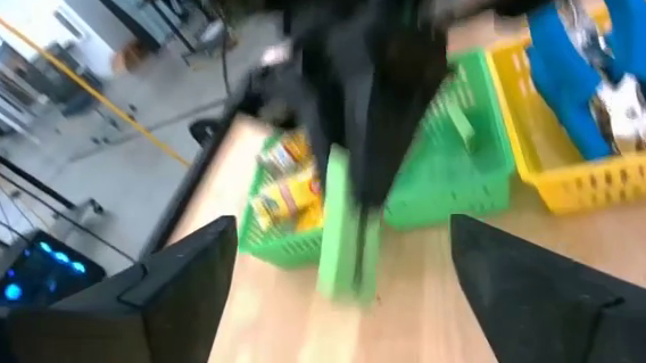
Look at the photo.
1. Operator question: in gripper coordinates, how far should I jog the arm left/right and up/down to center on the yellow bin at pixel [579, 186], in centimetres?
right by 15.2cm, down by 3.1cm
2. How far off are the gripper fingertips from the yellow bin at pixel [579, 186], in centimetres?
18.6cm
